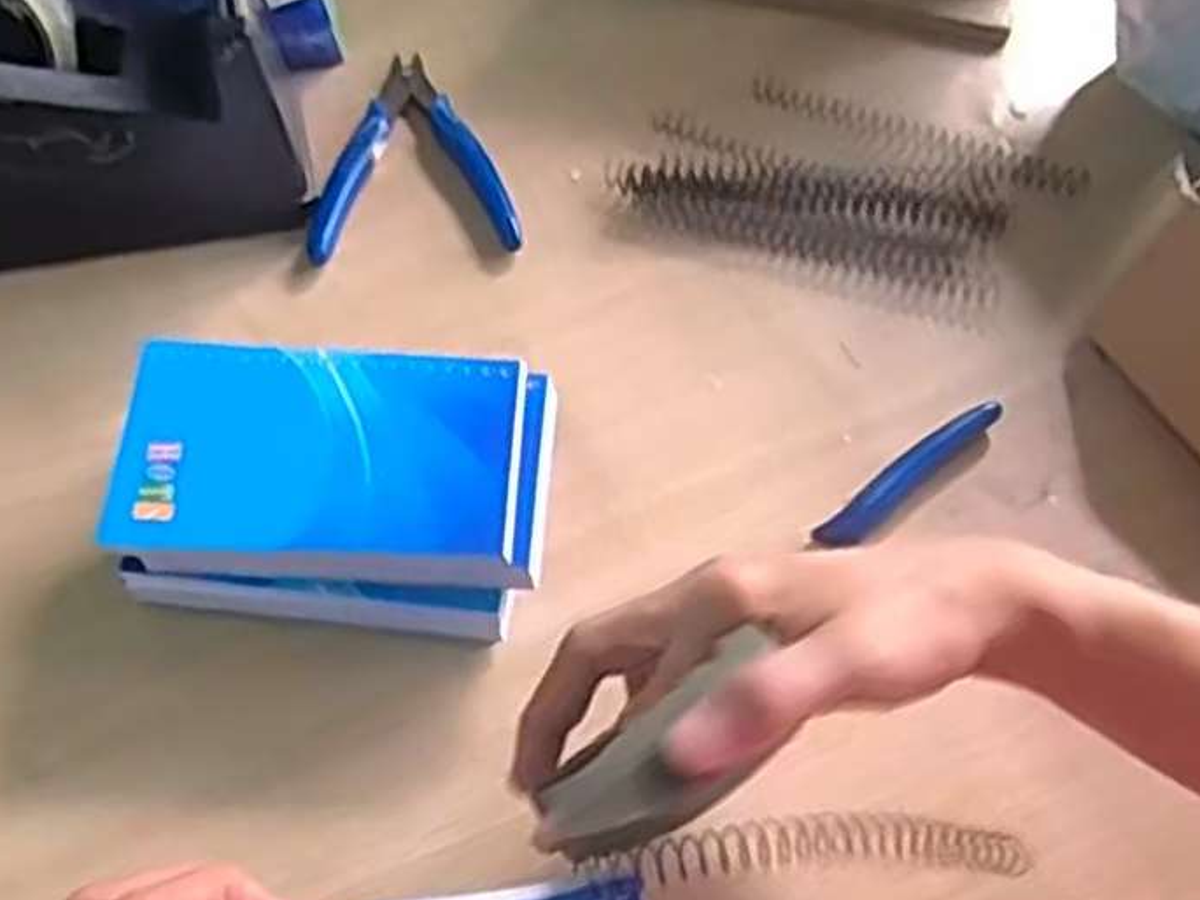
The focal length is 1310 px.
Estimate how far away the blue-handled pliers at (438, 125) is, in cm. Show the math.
Edges: (307, 228), (523, 228)
Physical size across the view ≈ 9.6 cm
Apparent size = 523 − 307 = 216 px
Distance from the camera = focal length × physical size / apparent size = 1310 × 9.6 / 216 = 58.2 cm
